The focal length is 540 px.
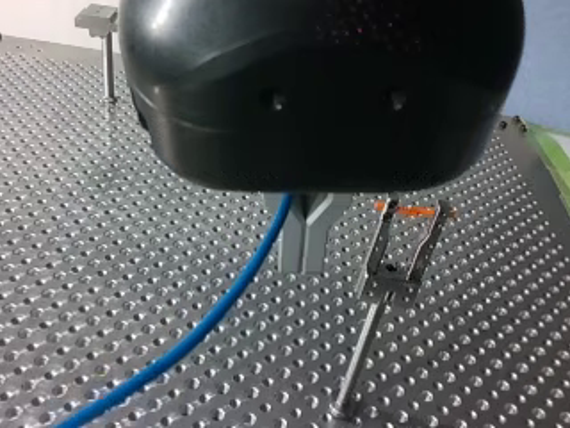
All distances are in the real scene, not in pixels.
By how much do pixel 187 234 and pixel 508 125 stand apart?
54.6 centimetres

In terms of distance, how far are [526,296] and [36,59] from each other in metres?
0.673

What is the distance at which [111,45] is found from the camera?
24.82 inches

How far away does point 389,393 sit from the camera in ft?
1.227

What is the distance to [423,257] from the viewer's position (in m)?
0.279

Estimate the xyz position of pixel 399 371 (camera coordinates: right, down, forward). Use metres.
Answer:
(0.083, 0.114, 0.392)

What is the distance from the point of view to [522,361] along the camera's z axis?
1.381 ft

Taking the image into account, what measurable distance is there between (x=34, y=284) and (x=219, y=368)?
158mm

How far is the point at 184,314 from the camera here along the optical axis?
0.405 meters

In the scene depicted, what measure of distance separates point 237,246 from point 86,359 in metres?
0.169

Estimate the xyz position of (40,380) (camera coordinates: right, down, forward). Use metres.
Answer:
(-0.156, 0.106, 0.336)

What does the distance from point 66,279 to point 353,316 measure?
22.6 cm

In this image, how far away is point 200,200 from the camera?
529 millimetres

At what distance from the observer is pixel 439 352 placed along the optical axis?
41.5 centimetres

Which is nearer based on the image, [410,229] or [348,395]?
[348,395]

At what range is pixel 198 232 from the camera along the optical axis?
486 mm

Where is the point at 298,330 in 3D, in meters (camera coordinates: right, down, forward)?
(0.010, 0.088, 0.407)

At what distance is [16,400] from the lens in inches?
12.70

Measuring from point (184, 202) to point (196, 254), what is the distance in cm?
7.8

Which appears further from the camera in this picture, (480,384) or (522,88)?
(522,88)

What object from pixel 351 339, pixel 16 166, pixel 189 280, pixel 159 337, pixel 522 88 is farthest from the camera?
pixel 522 88

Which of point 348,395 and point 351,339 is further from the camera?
point 351,339

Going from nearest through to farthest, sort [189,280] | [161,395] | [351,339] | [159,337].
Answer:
[161,395] < [159,337] < [351,339] < [189,280]
